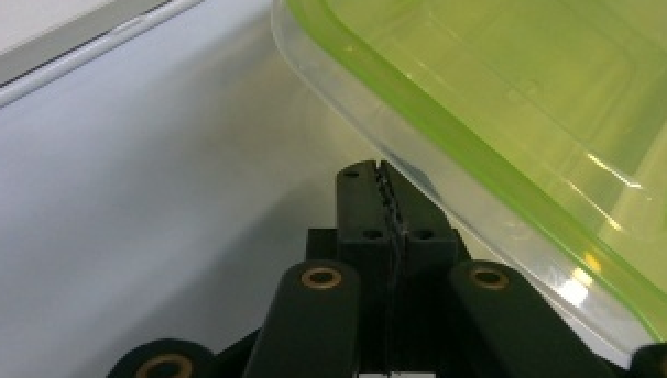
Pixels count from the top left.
(1) farther from camera: the spot at pixel [362, 198] than the container at [569, 97]?
Solution: no
(2) farther from camera: the spot at pixel [461, 53] than the spot at pixel [64, 216]?
Solution: yes
(3) farther from camera: the spot at pixel [5, 185] than the spot at pixel [593, 179]?
Solution: no
(4) farther from camera: the spot at pixel [569, 288] than the spot at pixel [465, 357]?
Solution: yes
(5) What distance is there between the spot at pixel [593, 179] and the container at [569, 97]?
Solution: about 31 millimetres
(6) Estimate the true distance between the spot at pixel [5, 185] and the spot at pixel [64, 216].
Solution: about 16 millimetres
(7) What distance is there between the spot at pixel [461, 53] and the spot at pixel [362, 198]?
Solution: about 85 millimetres
